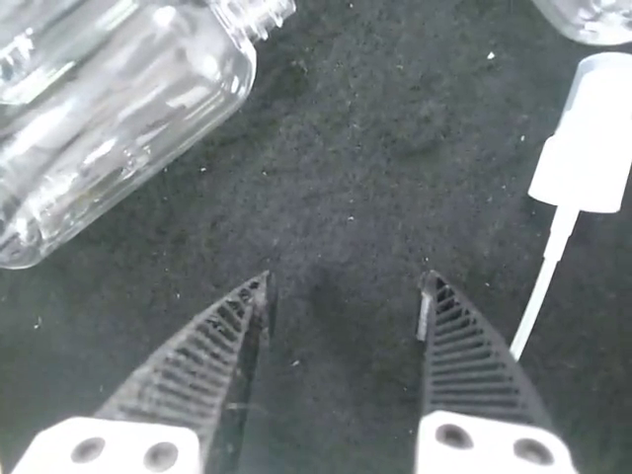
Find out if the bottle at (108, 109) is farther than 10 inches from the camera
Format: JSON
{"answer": false}
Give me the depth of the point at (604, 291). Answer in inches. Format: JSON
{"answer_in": 5}
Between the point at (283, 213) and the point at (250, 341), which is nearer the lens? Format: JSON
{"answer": "point at (250, 341)"}
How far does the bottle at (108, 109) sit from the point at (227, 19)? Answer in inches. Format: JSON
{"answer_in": 2}
